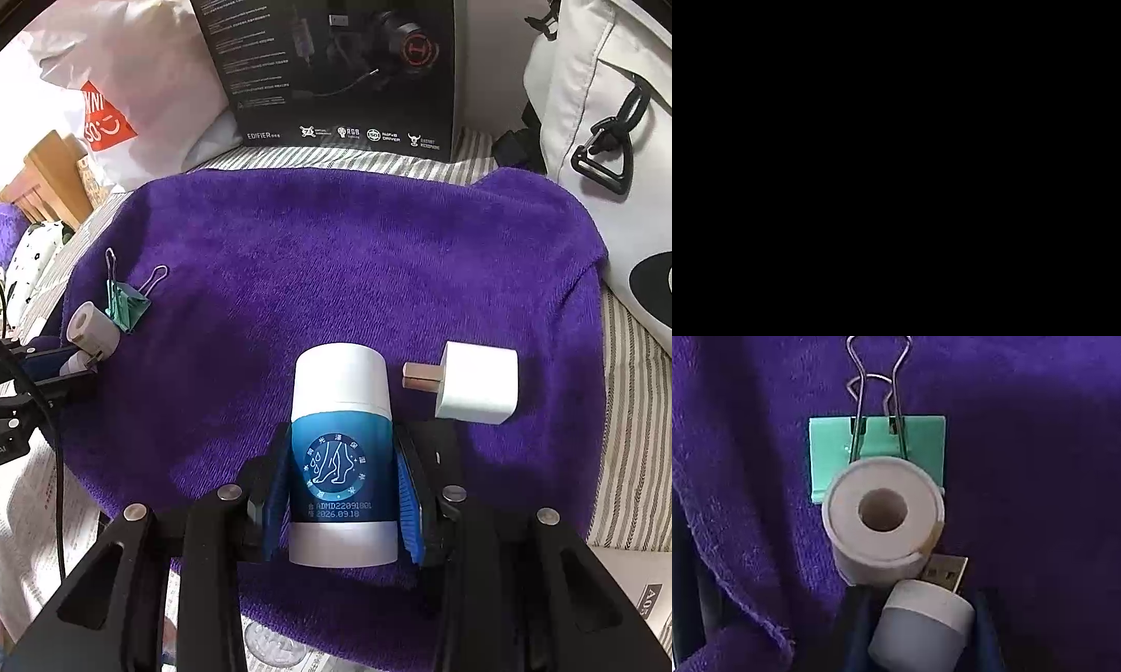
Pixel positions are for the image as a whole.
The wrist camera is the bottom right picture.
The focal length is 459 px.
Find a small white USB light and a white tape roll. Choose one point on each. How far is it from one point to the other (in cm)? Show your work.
Small white USB light: pixel (919, 625), depth ≈ 10.5 cm
White tape roll: pixel (880, 520), depth ≈ 11.7 cm
Offset in the image plane ≈ 2.6 cm
Depth offset = 11.7 - 10.5 = 1.2 cm
Straight-line distance = √(offset in the image plane² + depth offset²) = √(2.6² + 1.2²) = 2.9 cm
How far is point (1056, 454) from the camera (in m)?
0.16
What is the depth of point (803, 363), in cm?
16.8
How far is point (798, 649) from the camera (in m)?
0.12
